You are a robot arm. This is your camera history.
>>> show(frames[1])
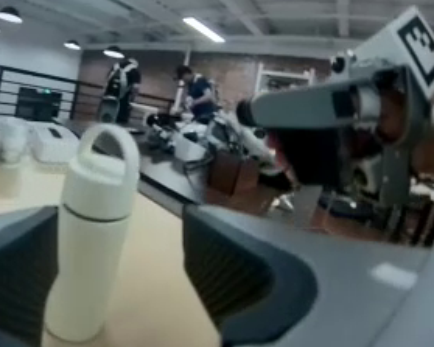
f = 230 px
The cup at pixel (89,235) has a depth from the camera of 13.4 centimetres.
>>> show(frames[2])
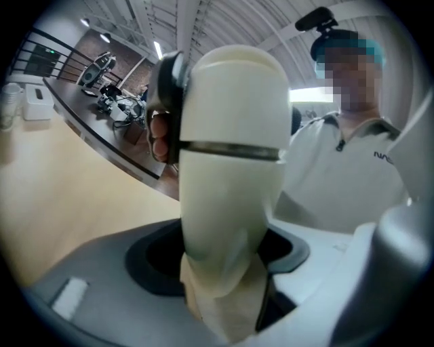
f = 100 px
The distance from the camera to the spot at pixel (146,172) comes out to 43.4 centimetres.
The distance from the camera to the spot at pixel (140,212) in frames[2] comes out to 24.9 centimetres.
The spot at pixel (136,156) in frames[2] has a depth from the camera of 43.4 centimetres.
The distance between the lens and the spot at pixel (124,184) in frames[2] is 27.4 centimetres.
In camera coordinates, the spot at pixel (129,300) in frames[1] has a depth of 27.4 centimetres.
